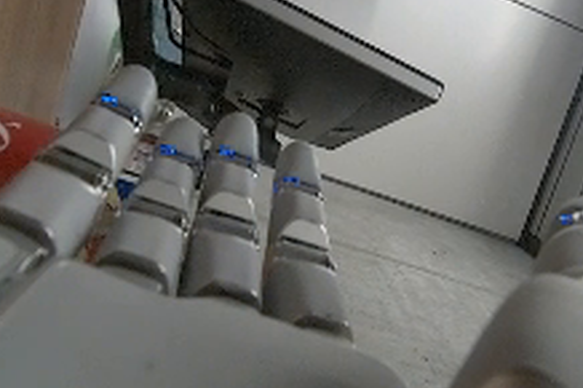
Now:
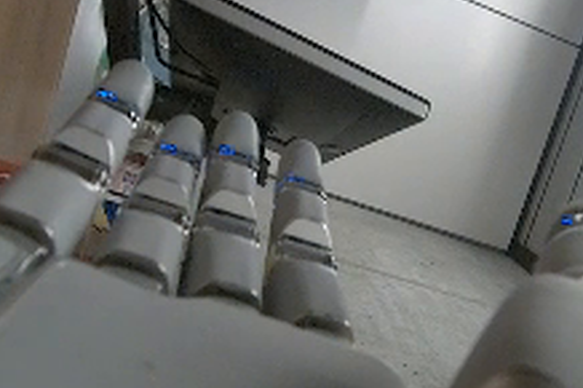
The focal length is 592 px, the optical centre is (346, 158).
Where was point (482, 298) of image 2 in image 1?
[492, 287]
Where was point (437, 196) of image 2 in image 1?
[448, 183]
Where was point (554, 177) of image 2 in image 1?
[568, 166]
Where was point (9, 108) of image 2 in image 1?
[22, 77]
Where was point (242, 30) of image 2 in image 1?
[254, 9]
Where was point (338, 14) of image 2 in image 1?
out of view
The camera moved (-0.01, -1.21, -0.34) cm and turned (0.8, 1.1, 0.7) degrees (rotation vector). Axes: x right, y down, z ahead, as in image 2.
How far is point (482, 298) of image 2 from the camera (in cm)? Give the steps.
Same point in image 1: (492, 287)
Lens distortion: small, but non-square pixels can throw off triangulation
Depth ≈ 181.1 cm
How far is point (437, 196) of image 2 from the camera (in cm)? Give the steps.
Same point in image 1: (448, 183)
Lens distortion: small
Corrected for the turn = (448, 183) rotated by (-0.8, -1.1, -0.7) degrees = (437, 190)
Disparity in y = 190 − 196 = -6 px, too small to triangulate
Depth ≈ 245.9 cm
